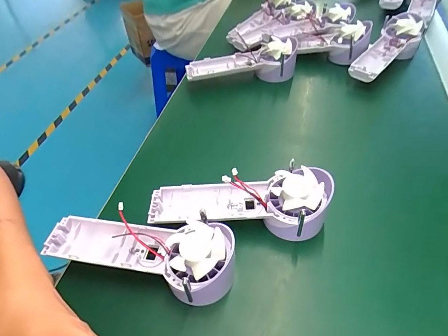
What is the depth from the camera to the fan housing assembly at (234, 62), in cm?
50.4
